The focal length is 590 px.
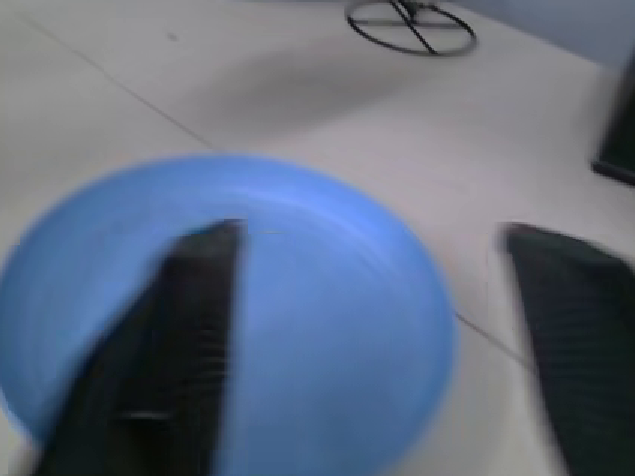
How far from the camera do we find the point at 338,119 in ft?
1.42

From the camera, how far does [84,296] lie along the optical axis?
0.26 m

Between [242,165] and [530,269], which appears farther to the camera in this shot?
[242,165]

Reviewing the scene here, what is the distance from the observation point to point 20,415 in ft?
0.66

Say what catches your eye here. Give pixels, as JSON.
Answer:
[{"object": "plate", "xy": [267, 302]}]

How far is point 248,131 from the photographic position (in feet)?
1.32

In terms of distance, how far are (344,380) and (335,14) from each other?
449 mm

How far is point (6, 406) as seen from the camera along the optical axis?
0.20 m

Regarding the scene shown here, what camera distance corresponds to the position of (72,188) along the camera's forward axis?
1.069ft

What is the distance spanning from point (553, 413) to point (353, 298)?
201 mm

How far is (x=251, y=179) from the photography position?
0.33 meters

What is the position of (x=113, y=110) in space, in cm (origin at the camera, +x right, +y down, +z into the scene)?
(-14.1, -8.8, 39.9)

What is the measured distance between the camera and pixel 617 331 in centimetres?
7.3

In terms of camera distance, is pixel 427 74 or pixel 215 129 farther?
pixel 427 74

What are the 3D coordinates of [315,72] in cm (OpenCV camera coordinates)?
(-0.1, -13.8, 48.8)

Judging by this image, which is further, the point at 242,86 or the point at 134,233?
the point at 242,86

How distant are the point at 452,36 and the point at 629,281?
55.9 cm

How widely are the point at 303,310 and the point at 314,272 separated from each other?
25mm
